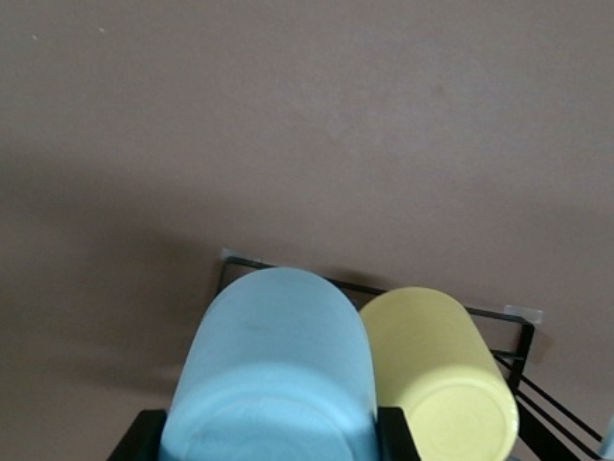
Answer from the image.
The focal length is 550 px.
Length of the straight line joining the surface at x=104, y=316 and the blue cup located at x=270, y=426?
26.4 cm
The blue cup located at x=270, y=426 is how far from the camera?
13.4 cm
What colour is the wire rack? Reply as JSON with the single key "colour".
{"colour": "black"}
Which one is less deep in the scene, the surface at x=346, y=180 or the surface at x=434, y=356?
The surface at x=434, y=356
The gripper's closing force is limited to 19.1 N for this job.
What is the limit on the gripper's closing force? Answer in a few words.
19.1 N
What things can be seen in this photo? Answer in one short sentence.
There is a light blue cup, a yellow cup, a black wire rack and a plain brownish-grey surface, with black gripper fingers at the bottom edge.
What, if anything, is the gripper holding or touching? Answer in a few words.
The light blue cup
